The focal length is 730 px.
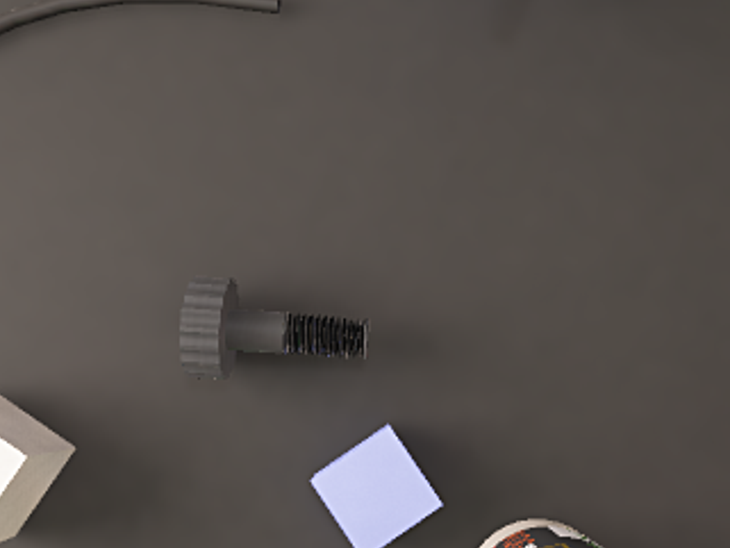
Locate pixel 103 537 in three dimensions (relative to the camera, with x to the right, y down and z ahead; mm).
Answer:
(-104, 105, 282)

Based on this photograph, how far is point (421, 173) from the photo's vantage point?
0.30 metres

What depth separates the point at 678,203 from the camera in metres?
0.30

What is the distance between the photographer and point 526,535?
256 millimetres

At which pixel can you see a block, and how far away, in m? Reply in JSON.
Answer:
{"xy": [376, 492], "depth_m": 0.261}

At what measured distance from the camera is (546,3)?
12.45 inches

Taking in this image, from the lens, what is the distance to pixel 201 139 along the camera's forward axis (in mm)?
308

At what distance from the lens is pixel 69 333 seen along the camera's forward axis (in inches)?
11.63

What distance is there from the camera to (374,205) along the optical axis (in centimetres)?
30.3

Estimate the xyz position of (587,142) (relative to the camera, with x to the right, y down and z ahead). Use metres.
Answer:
(0.091, -0.053, 0.306)

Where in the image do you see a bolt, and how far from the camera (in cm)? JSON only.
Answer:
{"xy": [253, 330], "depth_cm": 26.8}

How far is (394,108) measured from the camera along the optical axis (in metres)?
0.31
